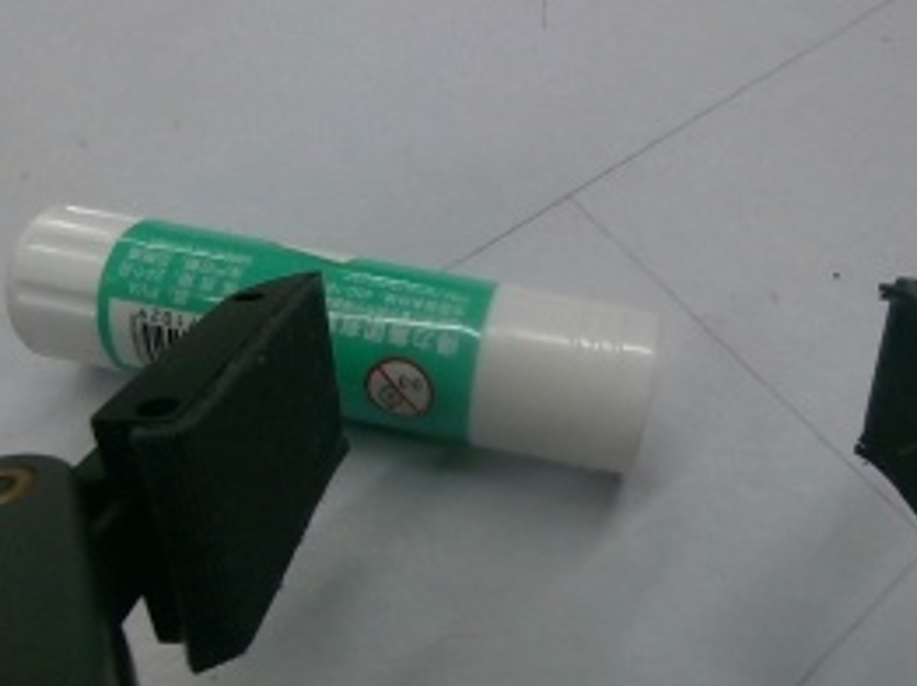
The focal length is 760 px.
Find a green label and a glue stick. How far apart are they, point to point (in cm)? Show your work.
Green label: pixel (407, 313), depth ≈ 11.2 cm
Glue stick: pixel (498, 369), depth ≈ 11.2 cm
Difference across the image ≈ 1.6 cm
Depth difference = 11.2 − 11.2 = 0.0 cm
Distance = √(difference across the image² + depth difference²) = √(1.6² + 0.0²) = 1.6 cm
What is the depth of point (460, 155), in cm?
15.7
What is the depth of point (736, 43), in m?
0.178
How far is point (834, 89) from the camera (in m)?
0.173
